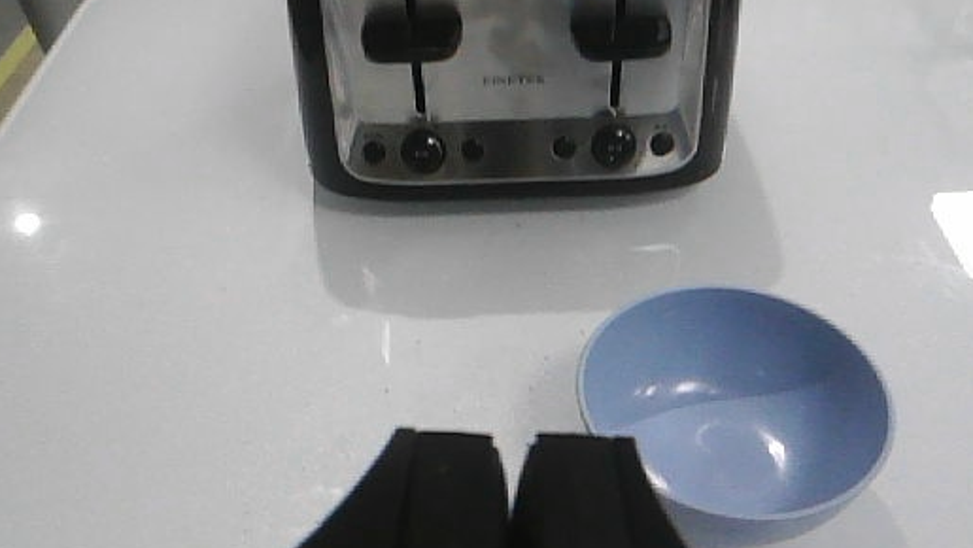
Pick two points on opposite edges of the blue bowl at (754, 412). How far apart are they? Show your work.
Physical size: about 13.1 cm
Opposite edges: (587, 344), (878, 460)
Size in the image = sqrt((878 - 587)^2 + (460 - 344)^2) = 313 px
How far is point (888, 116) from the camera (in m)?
0.66
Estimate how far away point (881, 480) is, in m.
0.43
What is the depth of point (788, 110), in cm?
67.3
